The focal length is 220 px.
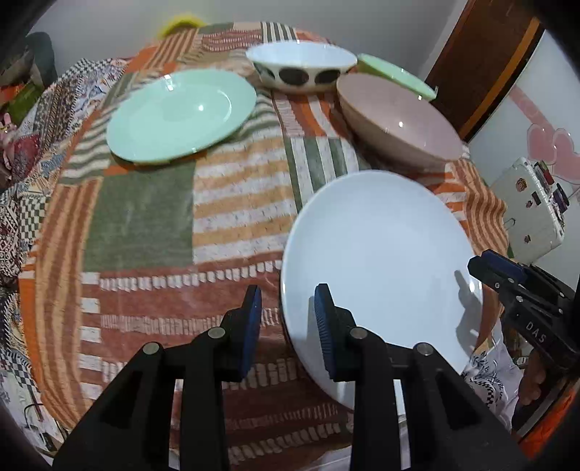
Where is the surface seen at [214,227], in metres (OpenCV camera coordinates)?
(-0.058, -0.005, 0.161)

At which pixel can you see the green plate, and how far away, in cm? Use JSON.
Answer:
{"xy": [181, 112], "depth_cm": 21.0}

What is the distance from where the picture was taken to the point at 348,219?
0.154 m

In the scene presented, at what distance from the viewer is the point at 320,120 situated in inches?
8.08

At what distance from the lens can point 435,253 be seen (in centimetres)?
16.3

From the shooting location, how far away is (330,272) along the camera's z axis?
0.138 metres

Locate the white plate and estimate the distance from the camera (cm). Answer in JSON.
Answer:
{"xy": [380, 254], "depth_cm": 15.5}

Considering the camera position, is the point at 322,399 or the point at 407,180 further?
the point at 407,180

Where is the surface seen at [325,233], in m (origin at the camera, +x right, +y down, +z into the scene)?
(0.023, -0.001, 0.145)

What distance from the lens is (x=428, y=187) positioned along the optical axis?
0.658 feet

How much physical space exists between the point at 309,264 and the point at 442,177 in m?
0.206

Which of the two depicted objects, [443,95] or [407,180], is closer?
[407,180]

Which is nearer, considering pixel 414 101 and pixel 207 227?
pixel 207 227

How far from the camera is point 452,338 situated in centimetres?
12.9

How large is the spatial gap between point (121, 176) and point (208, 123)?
0.349 feet

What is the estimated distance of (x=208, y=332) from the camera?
3.01 inches

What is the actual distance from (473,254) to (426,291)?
71mm

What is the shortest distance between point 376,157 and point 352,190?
0.071m

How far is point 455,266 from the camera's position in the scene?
0.519 ft

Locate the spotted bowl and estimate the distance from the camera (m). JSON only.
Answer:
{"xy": [301, 69], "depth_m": 0.186}
